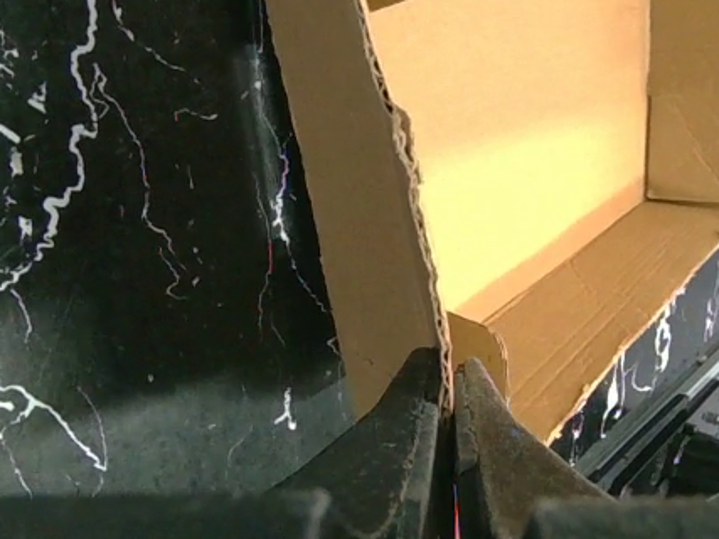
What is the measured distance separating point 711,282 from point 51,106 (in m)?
0.507

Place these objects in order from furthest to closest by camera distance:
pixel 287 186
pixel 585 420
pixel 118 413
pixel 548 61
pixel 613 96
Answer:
pixel 585 420 > pixel 613 96 > pixel 548 61 > pixel 287 186 > pixel 118 413

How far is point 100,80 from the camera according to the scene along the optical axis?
18.6cm

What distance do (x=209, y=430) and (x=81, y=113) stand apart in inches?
3.93

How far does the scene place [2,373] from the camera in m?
0.184

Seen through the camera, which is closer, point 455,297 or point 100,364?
point 100,364

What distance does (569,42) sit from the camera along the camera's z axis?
322 mm

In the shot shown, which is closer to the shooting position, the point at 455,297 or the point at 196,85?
the point at 196,85

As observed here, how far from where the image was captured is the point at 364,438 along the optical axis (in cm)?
9.7

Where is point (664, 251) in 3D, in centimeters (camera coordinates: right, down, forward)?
(15.0, -0.9, 34.2)

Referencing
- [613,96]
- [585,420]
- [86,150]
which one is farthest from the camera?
[585,420]

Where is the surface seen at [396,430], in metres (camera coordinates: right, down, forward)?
(0.005, 0.022, 0.099)

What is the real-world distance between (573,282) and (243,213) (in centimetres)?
16.7

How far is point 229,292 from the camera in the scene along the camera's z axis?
22.4 cm

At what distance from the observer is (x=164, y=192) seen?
20.4cm

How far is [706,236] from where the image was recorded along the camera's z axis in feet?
1.158

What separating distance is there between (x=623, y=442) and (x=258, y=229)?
346mm

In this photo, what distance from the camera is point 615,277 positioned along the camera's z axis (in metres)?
0.323

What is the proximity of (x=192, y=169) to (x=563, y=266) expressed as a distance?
0.641 feet

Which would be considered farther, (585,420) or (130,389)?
(585,420)

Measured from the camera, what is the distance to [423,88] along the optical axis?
0.257m

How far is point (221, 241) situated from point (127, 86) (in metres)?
0.050

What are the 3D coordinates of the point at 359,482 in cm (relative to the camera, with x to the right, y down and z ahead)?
(0.0, 2.4, 8.2)
